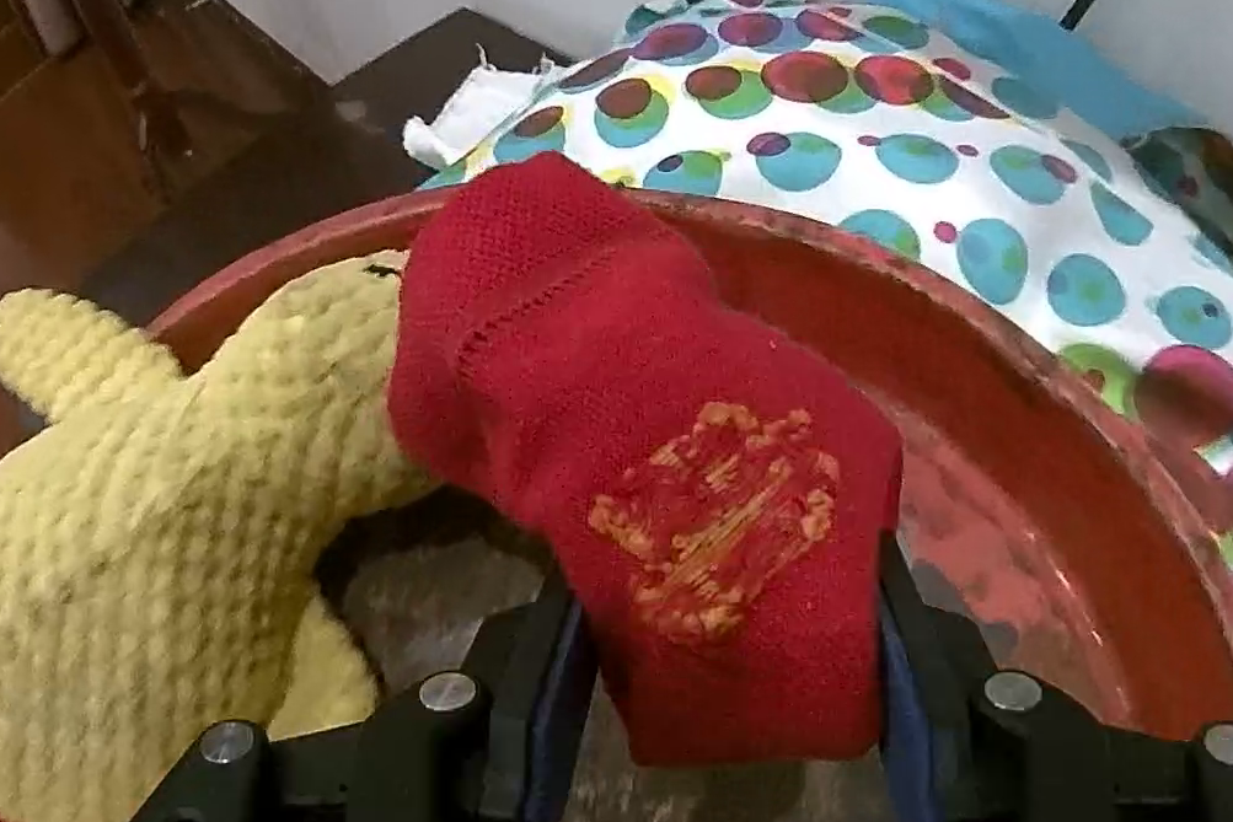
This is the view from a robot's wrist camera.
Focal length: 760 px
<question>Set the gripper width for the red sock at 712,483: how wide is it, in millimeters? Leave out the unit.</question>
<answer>46</answer>
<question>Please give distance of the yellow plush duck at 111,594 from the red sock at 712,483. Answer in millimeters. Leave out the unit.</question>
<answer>117</answer>
